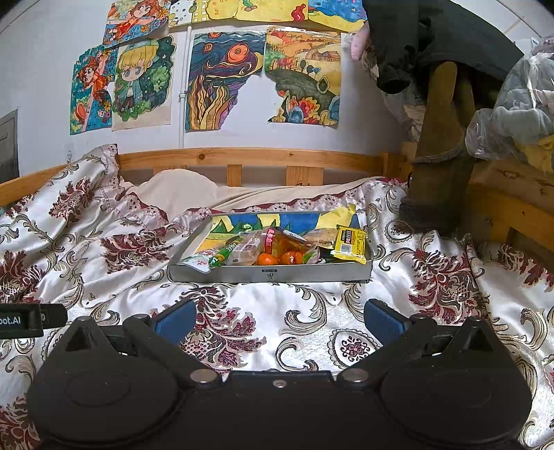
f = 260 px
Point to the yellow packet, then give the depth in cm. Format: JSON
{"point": [350, 240], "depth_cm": 42.2}
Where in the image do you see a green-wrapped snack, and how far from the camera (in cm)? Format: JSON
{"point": [225, 252], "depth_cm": 42.3}
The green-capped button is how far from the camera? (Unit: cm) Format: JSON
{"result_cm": null}
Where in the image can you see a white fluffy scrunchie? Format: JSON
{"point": null}
